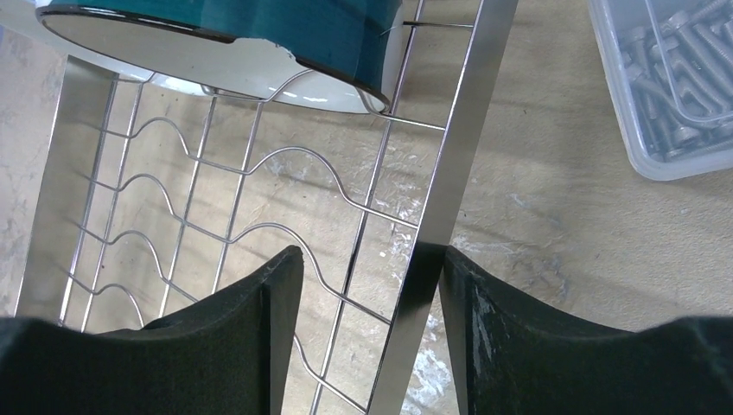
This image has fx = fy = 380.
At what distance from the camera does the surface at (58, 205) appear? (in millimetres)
271

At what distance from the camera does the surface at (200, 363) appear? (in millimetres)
62

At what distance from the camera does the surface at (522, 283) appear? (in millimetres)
170

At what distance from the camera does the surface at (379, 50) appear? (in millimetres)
121

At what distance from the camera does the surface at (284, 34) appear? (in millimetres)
96

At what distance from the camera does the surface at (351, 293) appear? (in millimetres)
216

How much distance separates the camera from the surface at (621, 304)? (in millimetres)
150

